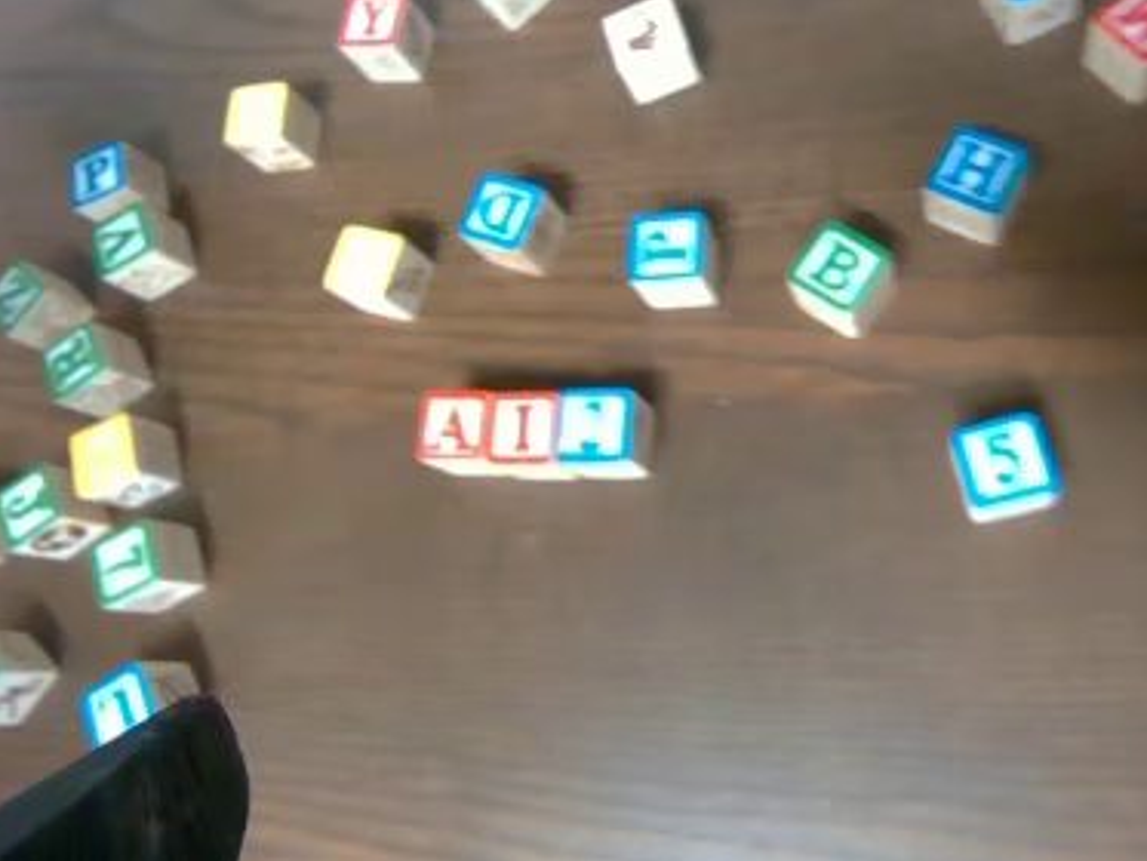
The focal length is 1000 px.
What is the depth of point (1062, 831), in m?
0.344
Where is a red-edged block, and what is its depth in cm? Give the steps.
Location: (456, 413)
Edge pixels: (456, 392), (456, 472)
Apparent size = 472 − 392 = 80 px
Actual size ≈ 3.3 cm
Distance from the camera = focal length × actual size / apparent size = 1000 × 3.3 / 80 = 41.2 cm
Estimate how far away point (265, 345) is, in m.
0.470
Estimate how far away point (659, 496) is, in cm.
40.8
